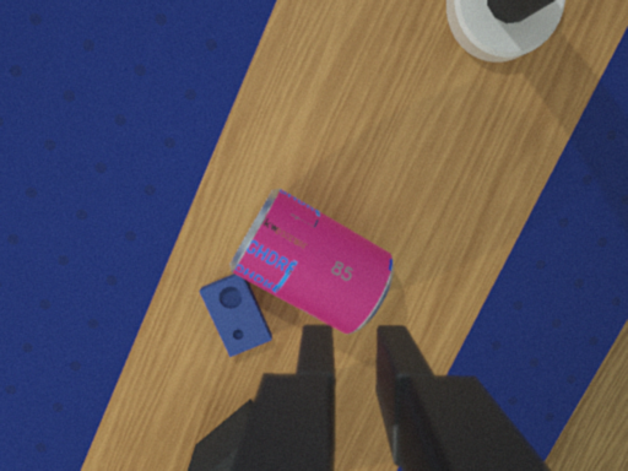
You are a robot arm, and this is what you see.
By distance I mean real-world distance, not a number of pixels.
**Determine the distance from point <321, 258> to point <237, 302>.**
10.8 centimetres

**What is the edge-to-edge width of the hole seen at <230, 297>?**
2.0 centimetres

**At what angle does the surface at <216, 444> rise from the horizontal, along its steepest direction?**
90°

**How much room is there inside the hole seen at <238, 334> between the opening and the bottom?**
0.5 centimetres

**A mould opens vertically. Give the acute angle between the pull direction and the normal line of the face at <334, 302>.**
20°

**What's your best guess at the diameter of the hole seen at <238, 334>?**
0.9 centimetres

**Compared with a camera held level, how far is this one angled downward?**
80°

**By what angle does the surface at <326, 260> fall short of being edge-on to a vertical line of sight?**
72°

